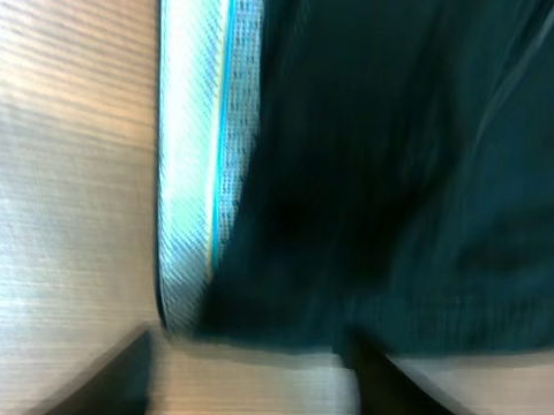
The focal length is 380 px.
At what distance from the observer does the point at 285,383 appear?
19.2 centimetres

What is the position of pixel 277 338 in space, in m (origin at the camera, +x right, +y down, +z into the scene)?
(0.000, 0.060, 0.172)

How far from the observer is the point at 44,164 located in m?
0.115

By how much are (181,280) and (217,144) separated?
0.185 ft

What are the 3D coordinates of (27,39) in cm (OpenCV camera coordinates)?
(-7.1, -4.8, 10.1)

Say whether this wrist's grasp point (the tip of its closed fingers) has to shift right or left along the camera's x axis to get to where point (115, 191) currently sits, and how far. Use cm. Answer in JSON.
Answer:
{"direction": "left", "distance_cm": 4.9}

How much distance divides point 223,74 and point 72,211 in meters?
0.069

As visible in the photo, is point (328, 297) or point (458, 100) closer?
point (458, 100)

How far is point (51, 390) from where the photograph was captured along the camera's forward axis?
15.0 cm

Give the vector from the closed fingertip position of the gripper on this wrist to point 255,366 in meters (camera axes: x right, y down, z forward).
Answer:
(-0.004, 0.043, 0.086)

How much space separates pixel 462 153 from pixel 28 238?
0.170 metres

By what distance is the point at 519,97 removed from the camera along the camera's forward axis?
157mm

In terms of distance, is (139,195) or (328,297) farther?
(328,297)

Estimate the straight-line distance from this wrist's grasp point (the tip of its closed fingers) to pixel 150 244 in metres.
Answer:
0.063

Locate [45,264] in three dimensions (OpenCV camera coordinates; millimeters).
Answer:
(-83, 20, 128)

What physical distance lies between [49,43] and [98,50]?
0.013 metres

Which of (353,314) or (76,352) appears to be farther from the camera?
(353,314)

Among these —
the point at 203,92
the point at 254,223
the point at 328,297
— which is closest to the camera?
the point at 203,92

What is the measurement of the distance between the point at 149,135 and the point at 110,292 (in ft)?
0.208

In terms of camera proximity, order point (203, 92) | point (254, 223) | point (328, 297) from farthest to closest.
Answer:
1. point (328, 297)
2. point (254, 223)
3. point (203, 92)

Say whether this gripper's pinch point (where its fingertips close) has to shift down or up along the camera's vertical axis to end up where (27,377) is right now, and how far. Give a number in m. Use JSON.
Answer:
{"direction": "down", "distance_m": 0.035}

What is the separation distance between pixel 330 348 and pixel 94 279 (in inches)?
4.53

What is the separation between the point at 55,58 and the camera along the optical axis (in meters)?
0.105

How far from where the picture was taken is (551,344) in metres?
0.251

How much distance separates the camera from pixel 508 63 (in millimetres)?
149

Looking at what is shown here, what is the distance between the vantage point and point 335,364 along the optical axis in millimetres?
199

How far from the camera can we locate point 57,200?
121 mm
